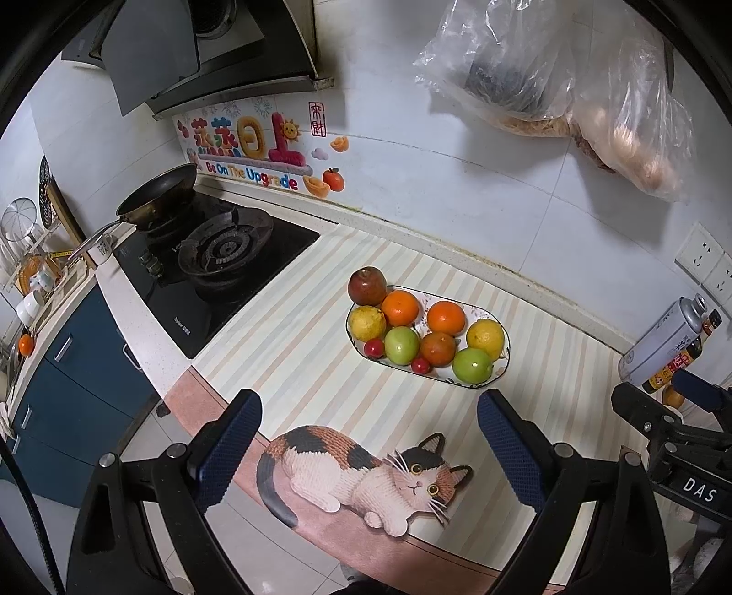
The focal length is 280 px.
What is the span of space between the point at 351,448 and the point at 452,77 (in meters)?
0.484

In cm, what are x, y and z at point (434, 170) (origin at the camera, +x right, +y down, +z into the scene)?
(11.9, -25.2, 45.0)

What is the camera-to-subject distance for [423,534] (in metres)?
0.284

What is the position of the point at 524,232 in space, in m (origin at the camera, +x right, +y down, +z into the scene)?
(0.279, -0.141, 0.431)

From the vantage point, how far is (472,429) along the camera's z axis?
37.4cm

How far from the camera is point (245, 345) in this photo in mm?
468

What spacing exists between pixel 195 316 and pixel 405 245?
481 mm

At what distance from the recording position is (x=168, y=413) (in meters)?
1.107

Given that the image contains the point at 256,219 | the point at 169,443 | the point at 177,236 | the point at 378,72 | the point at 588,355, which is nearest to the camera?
the point at 378,72

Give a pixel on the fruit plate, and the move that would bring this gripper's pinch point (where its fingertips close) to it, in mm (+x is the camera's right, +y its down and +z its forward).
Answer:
(502, 366), offset (215, 54, 278)

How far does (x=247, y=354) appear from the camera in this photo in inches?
18.05

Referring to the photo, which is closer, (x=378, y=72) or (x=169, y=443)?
(x=378, y=72)

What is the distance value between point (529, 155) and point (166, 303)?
2.537 feet

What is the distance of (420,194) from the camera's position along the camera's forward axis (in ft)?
1.664

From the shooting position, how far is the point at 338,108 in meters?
0.442

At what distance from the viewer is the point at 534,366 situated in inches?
16.92

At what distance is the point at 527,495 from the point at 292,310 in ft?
1.620

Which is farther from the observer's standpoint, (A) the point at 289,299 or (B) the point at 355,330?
(A) the point at 289,299
